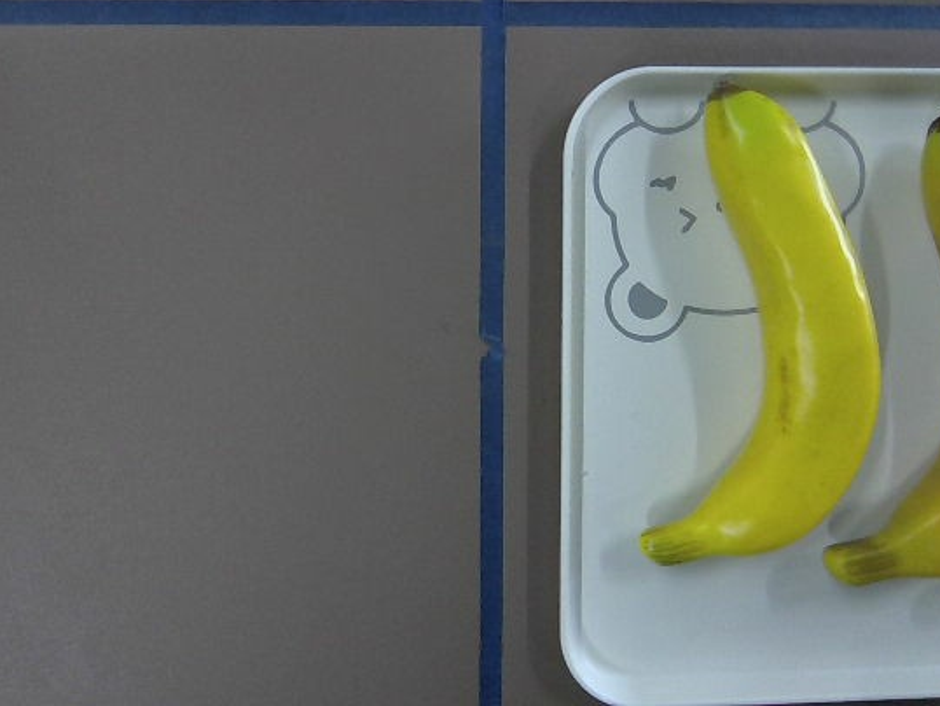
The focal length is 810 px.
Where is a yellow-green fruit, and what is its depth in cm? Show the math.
Position in the image: (797, 465)
Endpoints: (747, 553), (808, 147)
Size in the image = sqrt((808 - 747)^2 + (553 - 147)^2) = 411 px
Actual size: about 16.1 cm
Depth = focal length * actual size / size in the image = 810 * 16.1 / 411 = 31.7 cm
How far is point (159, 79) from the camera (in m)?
0.33
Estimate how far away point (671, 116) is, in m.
0.33
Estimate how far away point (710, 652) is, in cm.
35.0
